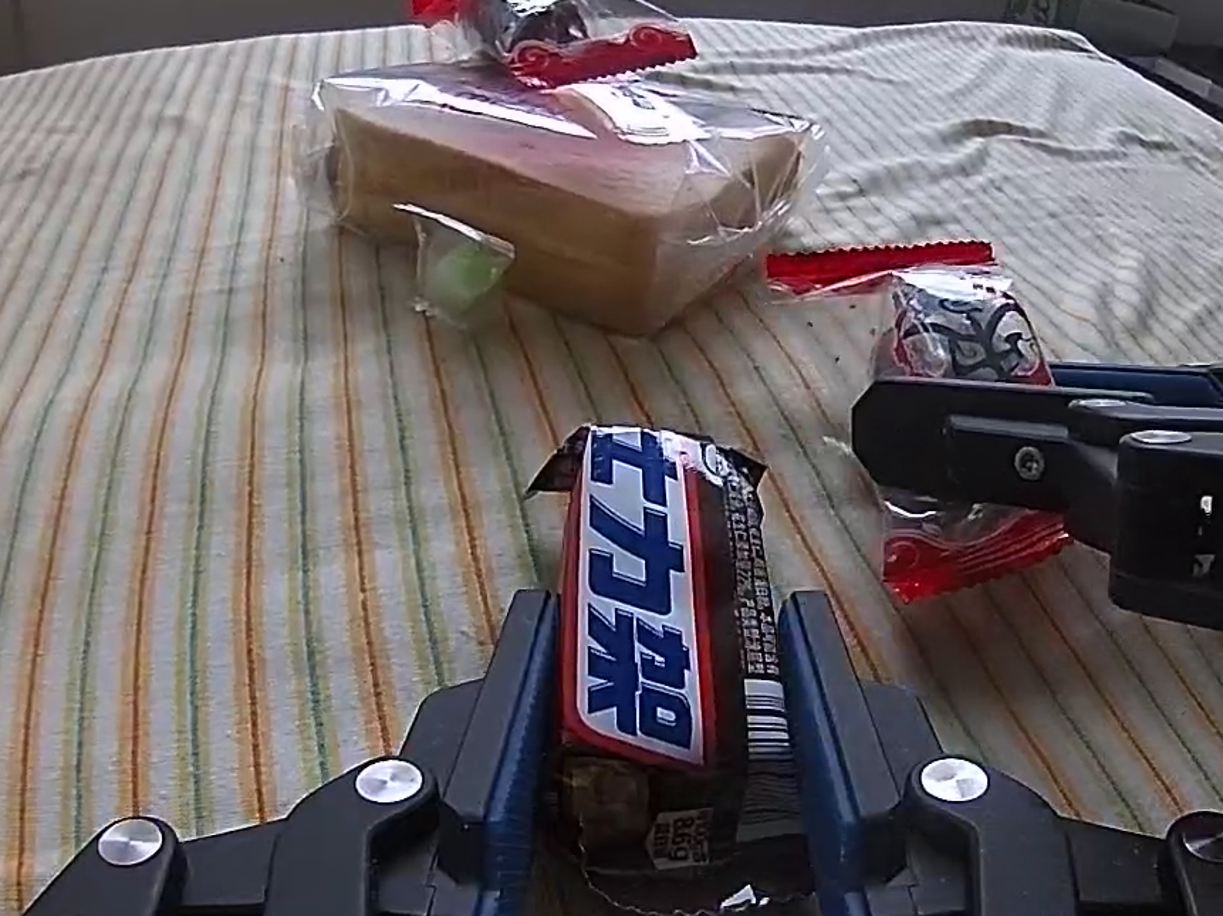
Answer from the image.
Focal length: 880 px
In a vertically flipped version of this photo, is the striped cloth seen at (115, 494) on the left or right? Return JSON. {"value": "left"}
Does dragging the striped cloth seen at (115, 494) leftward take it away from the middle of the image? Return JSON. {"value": "yes"}
